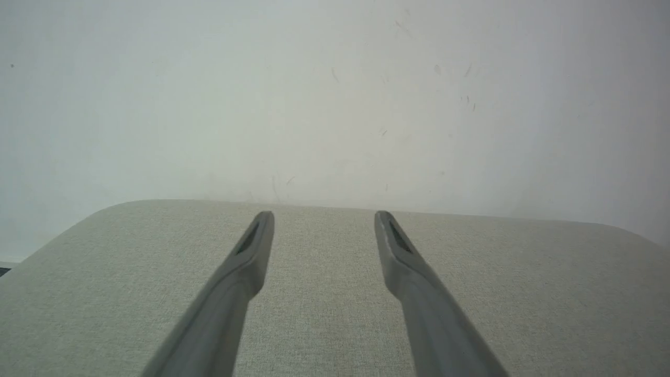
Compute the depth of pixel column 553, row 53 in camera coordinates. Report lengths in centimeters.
50.6
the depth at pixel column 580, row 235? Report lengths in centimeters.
46.8
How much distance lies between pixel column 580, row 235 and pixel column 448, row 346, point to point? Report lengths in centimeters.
60.2
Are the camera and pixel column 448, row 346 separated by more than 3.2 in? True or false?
False.
